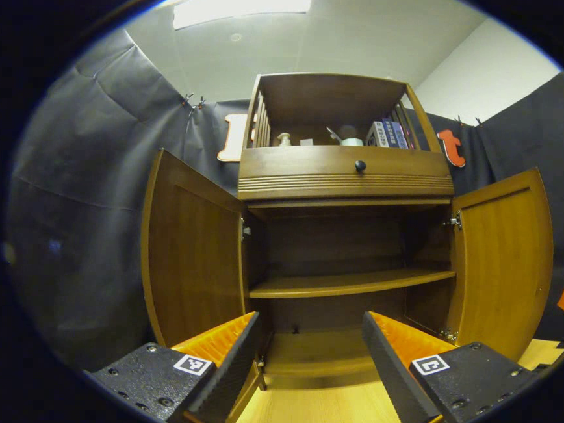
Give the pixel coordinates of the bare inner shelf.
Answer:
[349, 282]

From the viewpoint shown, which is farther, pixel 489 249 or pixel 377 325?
pixel 489 249

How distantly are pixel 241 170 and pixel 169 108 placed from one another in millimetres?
716

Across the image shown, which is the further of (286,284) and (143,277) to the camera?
(286,284)

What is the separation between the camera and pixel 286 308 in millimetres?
770

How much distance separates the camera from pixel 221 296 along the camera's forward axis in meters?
0.320

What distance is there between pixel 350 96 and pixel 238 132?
570 millimetres

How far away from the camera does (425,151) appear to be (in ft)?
1.469

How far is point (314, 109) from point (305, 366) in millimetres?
1099

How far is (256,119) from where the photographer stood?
2.177 ft

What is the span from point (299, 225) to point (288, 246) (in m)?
0.099

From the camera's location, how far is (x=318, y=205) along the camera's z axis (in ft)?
1.452

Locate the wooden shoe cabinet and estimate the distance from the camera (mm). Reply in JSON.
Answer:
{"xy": [347, 179], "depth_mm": 443}

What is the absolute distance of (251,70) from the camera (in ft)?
4.149

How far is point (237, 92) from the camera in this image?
1.071 m

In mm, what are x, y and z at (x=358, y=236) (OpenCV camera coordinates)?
(290, 110, 750)

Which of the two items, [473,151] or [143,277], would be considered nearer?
[143,277]

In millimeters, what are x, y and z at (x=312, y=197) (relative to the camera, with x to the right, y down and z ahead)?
(65, -34, 447)

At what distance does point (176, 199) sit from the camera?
245mm
